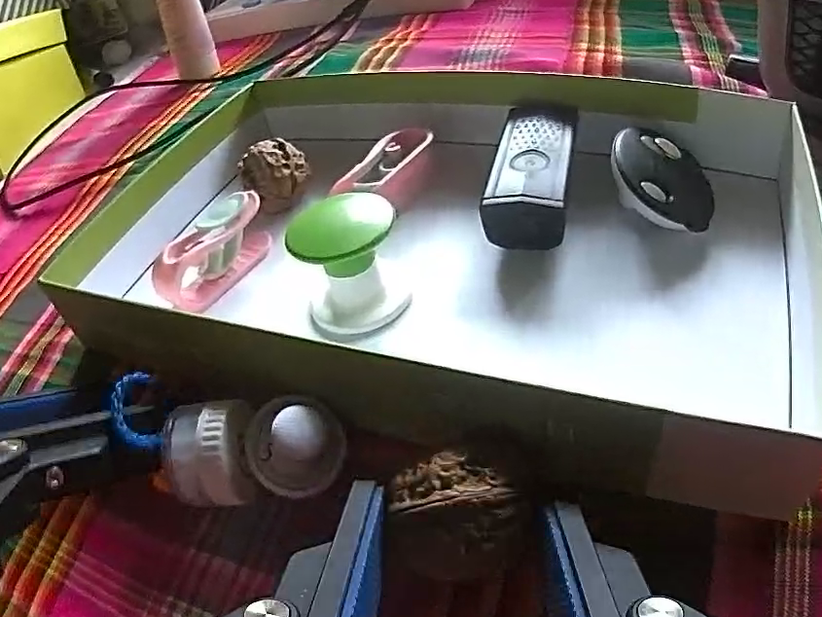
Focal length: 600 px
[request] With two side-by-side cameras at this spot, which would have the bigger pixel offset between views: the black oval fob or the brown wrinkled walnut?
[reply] the brown wrinkled walnut
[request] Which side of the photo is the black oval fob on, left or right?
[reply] right
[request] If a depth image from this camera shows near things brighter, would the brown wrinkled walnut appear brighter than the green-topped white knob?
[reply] yes
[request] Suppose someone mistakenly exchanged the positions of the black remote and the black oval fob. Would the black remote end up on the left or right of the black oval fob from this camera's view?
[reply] right
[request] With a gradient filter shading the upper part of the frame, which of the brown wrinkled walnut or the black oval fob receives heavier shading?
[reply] the black oval fob
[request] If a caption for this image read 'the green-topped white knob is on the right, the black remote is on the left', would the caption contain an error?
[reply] yes
